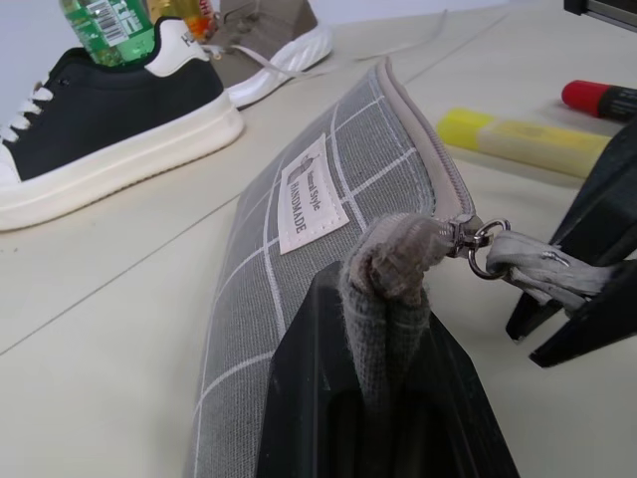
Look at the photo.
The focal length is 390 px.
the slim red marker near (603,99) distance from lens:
23.6 cm
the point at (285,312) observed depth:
10.9 cm
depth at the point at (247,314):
12.1 cm
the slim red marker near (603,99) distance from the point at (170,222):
28.8 cm
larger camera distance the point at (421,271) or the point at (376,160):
the point at (376,160)
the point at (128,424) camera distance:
14.6 cm
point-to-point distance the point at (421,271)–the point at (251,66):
43.9 cm
